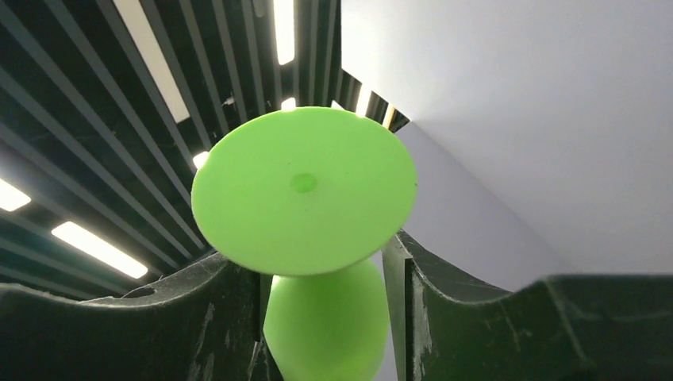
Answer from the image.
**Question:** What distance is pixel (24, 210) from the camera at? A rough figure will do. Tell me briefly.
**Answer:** 71 in.

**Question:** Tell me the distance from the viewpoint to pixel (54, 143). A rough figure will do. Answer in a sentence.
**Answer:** Pixel (54, 143) sits about 65 in away.

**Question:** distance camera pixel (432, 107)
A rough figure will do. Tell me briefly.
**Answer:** Roughly 37 in.

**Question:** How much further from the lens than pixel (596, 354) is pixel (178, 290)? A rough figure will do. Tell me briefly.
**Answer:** 2 in farther.

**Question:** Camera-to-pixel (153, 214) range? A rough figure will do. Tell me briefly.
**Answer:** Roughly 101 in.

